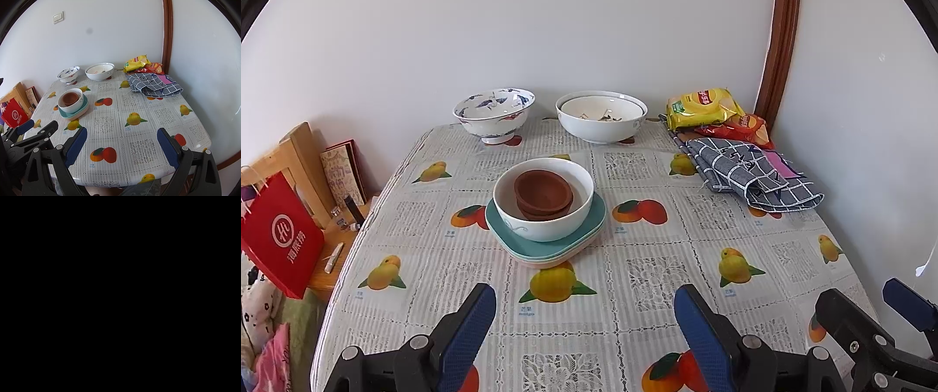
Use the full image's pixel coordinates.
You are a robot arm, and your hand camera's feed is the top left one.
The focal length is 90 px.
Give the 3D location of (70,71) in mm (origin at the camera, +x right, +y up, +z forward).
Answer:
(-406, 241, 611)

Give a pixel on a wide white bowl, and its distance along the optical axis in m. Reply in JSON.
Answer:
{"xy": [99, 74], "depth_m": 0.499}

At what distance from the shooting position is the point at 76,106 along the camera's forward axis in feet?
1.062

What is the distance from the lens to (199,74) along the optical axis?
0.381m

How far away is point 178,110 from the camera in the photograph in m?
0.366

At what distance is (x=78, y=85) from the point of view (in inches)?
21.61

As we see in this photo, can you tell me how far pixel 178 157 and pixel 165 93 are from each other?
0.410 metres

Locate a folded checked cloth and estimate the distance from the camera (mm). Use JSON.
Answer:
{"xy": [153, 85], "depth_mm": 453}

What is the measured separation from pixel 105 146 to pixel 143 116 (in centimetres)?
18.5

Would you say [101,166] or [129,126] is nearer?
[101,166]

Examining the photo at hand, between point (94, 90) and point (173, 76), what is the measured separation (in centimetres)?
61.0

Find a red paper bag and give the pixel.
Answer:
(14, 115)

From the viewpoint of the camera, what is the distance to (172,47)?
550 millimetres

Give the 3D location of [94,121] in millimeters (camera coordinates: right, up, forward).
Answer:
(-111, -72, 345)

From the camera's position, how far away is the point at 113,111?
382mm

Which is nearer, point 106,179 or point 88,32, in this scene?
point 106,179

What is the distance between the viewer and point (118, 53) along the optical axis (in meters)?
0.628

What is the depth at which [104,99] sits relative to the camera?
0.437 meters

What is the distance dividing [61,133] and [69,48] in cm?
59.5

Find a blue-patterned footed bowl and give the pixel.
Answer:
(68, 75)
